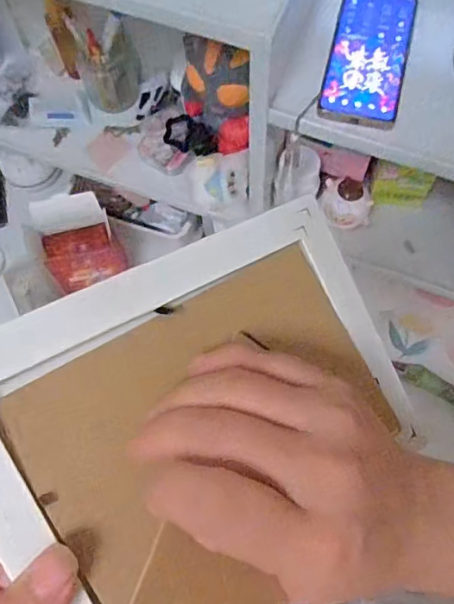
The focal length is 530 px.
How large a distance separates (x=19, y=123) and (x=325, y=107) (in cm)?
54.3

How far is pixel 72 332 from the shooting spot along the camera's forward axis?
0.21m

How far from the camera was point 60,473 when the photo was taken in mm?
189

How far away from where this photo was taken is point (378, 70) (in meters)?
0.56

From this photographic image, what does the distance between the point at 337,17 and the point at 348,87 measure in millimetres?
97

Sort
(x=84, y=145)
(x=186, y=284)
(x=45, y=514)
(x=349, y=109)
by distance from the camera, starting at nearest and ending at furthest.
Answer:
(x=45, y=514) < (x=186, y=284) < (x=349, y=109) < (x=84, y=145)

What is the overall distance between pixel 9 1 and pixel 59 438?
2.951ft

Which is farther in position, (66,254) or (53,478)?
(66,254)

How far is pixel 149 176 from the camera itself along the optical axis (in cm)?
87.3

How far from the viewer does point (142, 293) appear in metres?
0.22

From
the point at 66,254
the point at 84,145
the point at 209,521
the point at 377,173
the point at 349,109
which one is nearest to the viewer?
the point at 209,521

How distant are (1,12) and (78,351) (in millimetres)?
876

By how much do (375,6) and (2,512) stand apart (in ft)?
2.02

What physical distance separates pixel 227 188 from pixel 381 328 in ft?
1.66

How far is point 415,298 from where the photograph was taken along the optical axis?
1.04m

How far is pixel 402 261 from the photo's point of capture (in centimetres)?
83.2

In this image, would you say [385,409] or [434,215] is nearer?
[385,409]

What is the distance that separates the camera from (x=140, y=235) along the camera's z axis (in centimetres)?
107.5

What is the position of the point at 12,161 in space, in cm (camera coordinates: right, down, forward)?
(-48.3, -31.3, 124.3)

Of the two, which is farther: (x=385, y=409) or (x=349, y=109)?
(x=349, y=109)

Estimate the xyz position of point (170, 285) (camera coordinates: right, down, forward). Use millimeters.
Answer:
(-24, -7, 232)

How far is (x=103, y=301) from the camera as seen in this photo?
214 mm

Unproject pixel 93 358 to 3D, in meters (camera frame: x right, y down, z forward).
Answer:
(-0.052, 0.022, 0.206)
